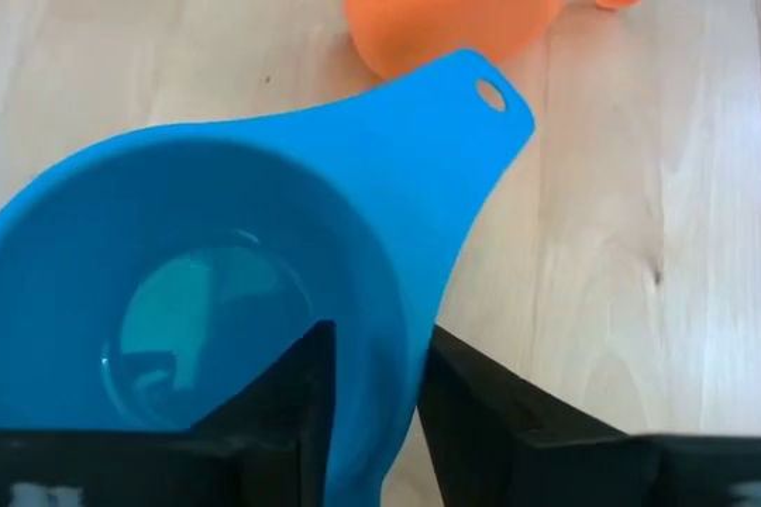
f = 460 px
[request] Which side should I shove the light blue cup at pixel 207,234 from, right or left, so it slides out of the frame across the closer side edge?
[a] right
[b] left
[reply] a
[request] Cutting away the image from the bottom up, is the light blue cup at pixel 207,234 gone before the orange cup at pixel 407,33?
[a] no
[b] yes
[reply] b
[request] In top-left-origin pixel coordinates, would checking whether the y of the orange cup at pixel 407,33 is below the y of the light blue cup at pixel 207,234 numerically return true?
[a] no
[b] yes
[reply] b
[request] If the orange cup at pixel 407,33 and the light blue cup at pixel 207,234 were both pushed leftward across the camera's view, which of the orange cup at pixel 407,33 or the light blue cup at pixel 207,234 would be in the lead?
[a] the orange cup
[b] the light blue cup
[reply] b
